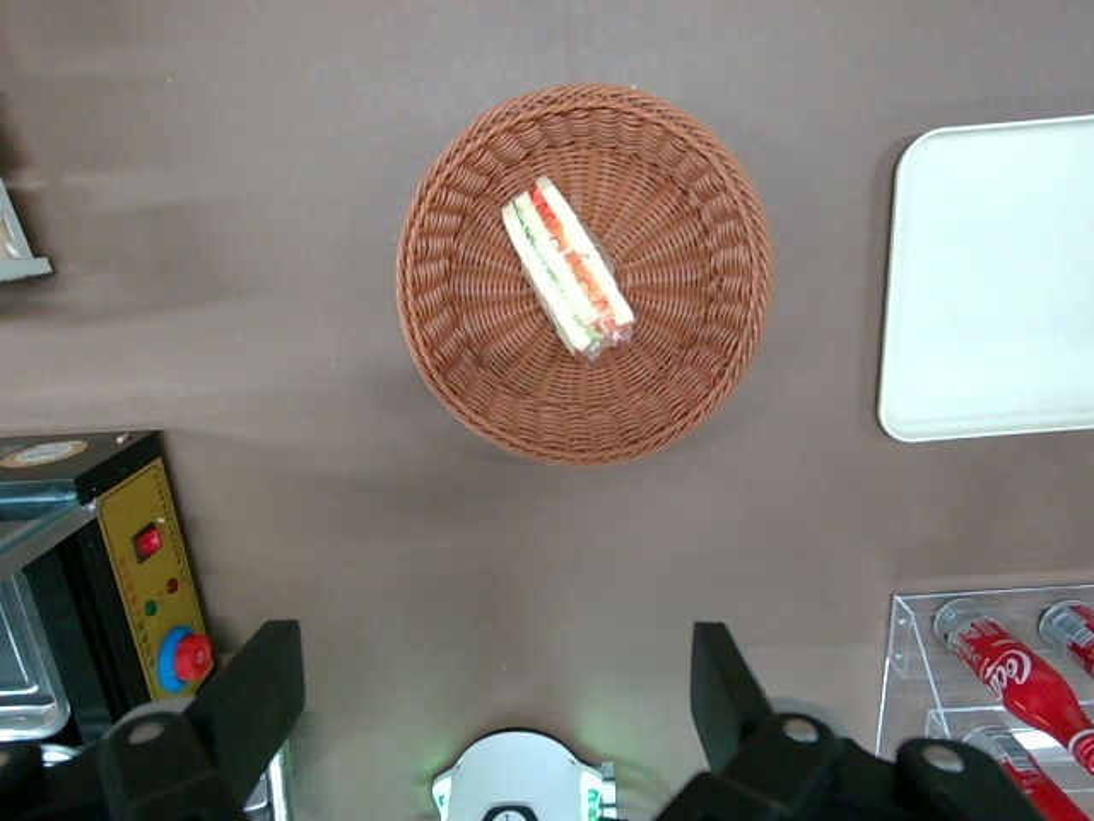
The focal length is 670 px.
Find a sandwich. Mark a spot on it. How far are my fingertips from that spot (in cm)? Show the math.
Where the fingertips would meet: pixel (502, 632), depth ≈ 16.3 cm
Sandwich: pixel (568, 269), depth ≈ 46.7 cm
Ahead = object depth - fingertip depth = 46.7 - 16.3 = 30.4 cm
Right of the fingertips ≈ 2.4 cm
Down from the fingertips ≈ -15.8 cm
Straight-line distance = √(ahead² + right² + down²) = √(30.4² + 2.4² + (-15.8)²) = 34.3 cm
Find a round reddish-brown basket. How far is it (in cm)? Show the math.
Location: (460, 353)
Edges: (584, 84), (584, 464)
Apparent size = 464 - 84 = 380 px
Actual size ≈ 29.1 cm
Distance = focal length · actual size / apparent size = 670 · 29.1 / 380 = 51.3 cm
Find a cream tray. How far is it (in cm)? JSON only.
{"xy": [1002, 272], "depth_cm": 56.4}
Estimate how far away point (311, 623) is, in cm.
67.7
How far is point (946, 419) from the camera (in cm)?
60.5
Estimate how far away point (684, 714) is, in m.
0.711
